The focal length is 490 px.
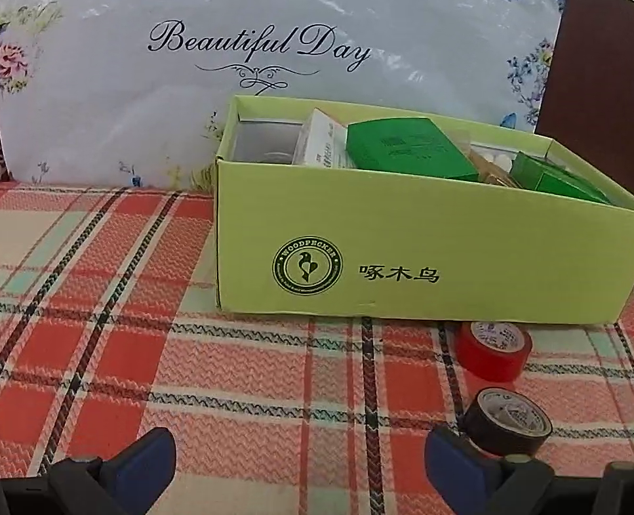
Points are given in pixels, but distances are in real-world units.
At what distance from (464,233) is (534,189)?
0.086 meters

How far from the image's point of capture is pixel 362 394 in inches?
9.67

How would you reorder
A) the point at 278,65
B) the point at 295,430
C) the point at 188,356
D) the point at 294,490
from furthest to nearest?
the point at 278,65, the point at 188,356, the point at 295,430, the point at 294,490

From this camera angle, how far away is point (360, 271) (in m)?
0.258

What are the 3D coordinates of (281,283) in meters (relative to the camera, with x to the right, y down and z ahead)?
(-0.019, 0.014, 0.256)

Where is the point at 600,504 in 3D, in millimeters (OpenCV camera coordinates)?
(53, 43, 70)

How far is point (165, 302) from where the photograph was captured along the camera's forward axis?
0.930ft

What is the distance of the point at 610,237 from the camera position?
26.0 centimetres

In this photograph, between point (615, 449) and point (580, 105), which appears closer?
point (615, 449)

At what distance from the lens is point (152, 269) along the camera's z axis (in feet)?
1.008

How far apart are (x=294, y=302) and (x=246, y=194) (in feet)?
0.223

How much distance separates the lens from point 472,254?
25.9cm

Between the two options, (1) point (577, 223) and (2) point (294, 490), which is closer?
(2) point (294, 490)

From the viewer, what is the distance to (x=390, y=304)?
0.272 meters

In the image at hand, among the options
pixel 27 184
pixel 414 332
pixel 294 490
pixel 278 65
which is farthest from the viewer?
pixel 27 184

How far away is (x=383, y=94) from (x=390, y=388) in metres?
0.238

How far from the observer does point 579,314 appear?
29.4cm

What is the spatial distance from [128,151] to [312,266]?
0.796 ft

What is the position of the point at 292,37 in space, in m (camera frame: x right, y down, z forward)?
(-0.018, -0.172, 0.352)

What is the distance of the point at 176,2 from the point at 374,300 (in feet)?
0.889

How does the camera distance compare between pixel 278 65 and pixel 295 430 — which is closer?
pixel 295 430

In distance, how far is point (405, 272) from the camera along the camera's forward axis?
10.27 inches

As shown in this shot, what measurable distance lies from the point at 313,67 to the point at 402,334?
21.8 cm
